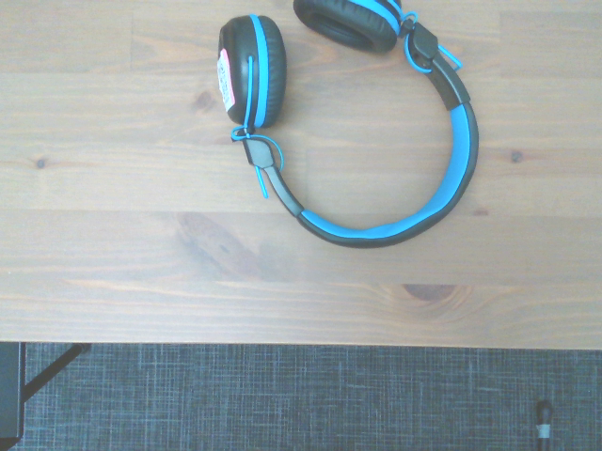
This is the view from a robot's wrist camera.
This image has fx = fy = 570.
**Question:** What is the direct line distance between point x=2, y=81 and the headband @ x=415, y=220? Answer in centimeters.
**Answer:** 29.7 cm.

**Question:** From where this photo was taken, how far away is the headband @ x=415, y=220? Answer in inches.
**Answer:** 14.6 in.

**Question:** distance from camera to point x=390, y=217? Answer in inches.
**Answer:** 15.3 in.

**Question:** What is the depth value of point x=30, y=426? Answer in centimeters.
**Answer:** 111.5 cm.

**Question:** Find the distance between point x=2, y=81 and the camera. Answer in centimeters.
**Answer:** 39.7 cm.

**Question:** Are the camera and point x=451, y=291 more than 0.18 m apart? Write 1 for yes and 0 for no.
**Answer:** 1

